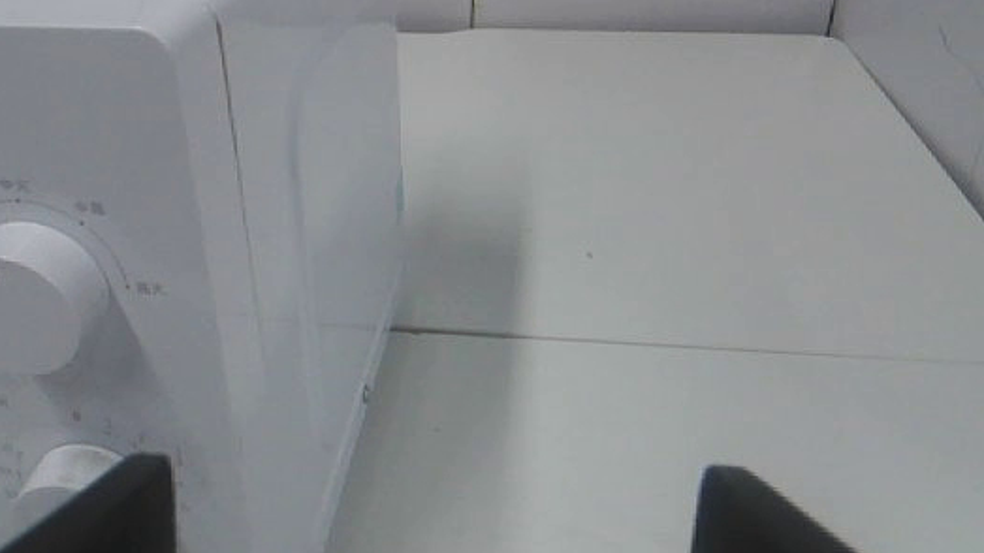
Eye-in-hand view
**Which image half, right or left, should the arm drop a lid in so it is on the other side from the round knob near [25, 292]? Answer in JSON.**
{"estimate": "right"}

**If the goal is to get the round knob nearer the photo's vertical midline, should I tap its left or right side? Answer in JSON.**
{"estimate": "left"}

